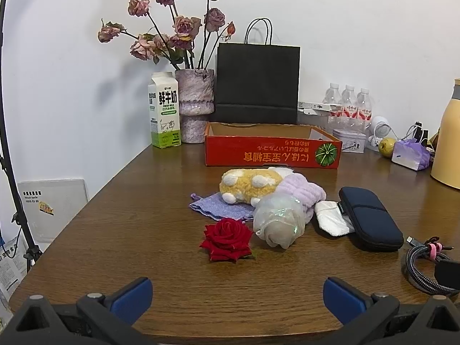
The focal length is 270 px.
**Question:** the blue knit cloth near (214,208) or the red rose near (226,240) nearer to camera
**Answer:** The red rose.

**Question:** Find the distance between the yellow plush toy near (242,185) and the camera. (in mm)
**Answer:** About 400 millimeters.

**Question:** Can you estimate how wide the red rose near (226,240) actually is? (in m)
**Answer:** About 0.05 meters.

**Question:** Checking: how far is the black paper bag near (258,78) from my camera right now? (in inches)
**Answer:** About 29 inches.

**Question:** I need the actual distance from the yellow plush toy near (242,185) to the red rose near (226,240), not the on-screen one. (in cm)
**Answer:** About 13 centimeters.

